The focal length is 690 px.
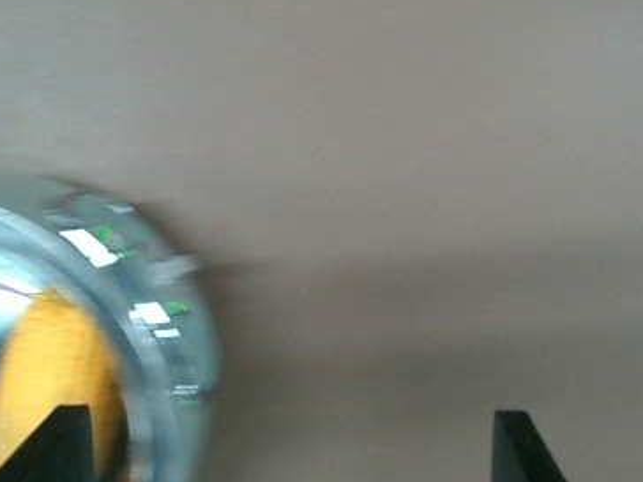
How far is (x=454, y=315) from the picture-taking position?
441 mm

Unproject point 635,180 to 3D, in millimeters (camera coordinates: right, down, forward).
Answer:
(208, -40, 443)

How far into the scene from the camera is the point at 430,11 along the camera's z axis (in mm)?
417

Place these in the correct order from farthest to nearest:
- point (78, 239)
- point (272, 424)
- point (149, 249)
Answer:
1. point (272, 424)
2. point (149, 249)
3. point (78, 239)

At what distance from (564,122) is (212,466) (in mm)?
311

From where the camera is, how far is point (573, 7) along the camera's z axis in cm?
42.6

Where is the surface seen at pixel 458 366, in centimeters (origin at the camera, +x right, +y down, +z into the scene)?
(8.8, 8.0, 44.5)

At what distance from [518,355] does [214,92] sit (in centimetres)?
25.6

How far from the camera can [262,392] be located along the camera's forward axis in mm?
434

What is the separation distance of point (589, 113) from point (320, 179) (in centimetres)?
18.1

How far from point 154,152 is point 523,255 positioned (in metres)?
0.241

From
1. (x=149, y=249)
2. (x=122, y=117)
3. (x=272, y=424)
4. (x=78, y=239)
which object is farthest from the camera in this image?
(x=272, y=424)

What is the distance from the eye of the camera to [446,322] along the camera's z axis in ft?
1.446

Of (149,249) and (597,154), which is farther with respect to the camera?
(597,154)

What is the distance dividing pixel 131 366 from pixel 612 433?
13.02 inches

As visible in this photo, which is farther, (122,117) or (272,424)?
(272,424)

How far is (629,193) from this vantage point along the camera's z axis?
17.45 inches

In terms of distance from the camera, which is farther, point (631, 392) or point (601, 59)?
point (631, 392)

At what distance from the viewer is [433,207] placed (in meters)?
0.431

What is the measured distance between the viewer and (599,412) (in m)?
0.458

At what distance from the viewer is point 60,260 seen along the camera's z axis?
0.916 ft

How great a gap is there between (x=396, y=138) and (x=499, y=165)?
6.9 cm

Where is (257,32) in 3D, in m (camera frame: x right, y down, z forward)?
(-0.039, -0.127, 0.408)
